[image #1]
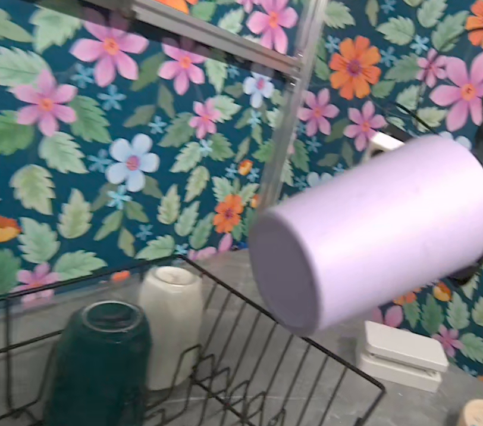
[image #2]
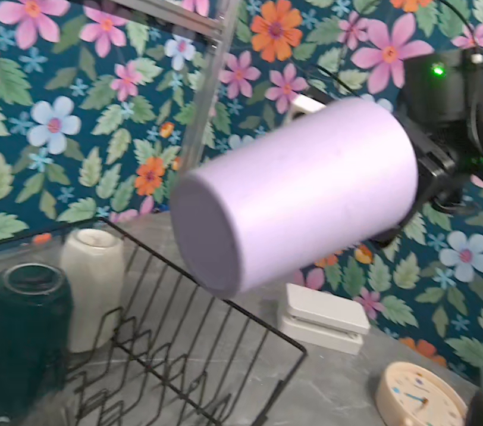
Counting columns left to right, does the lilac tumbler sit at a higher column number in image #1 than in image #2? Yes.
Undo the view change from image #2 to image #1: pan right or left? Right.
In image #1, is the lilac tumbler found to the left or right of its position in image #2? Right.
